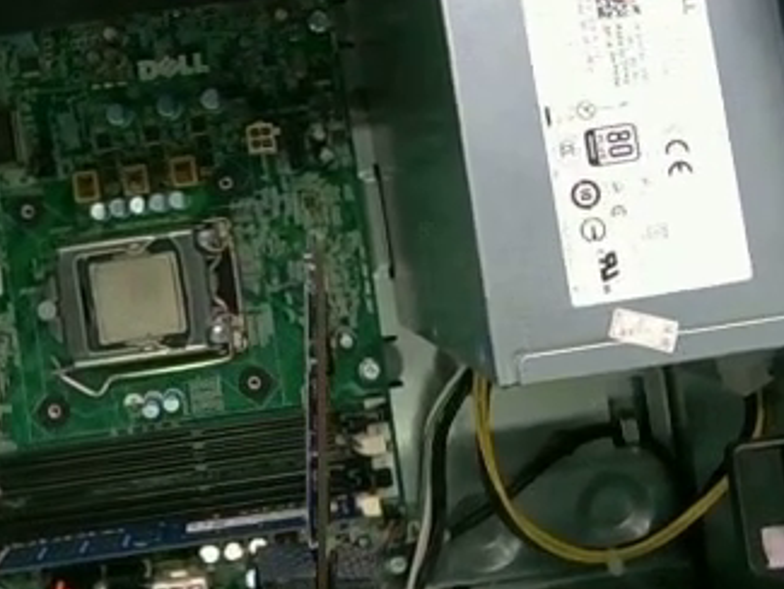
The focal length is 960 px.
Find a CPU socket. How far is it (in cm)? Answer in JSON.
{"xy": [153, 300], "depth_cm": 35.2}
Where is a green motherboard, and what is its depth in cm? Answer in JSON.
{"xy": [95, 216], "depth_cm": 35.5}
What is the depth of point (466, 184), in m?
0.220
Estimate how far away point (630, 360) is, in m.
0.217
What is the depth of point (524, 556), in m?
0.362
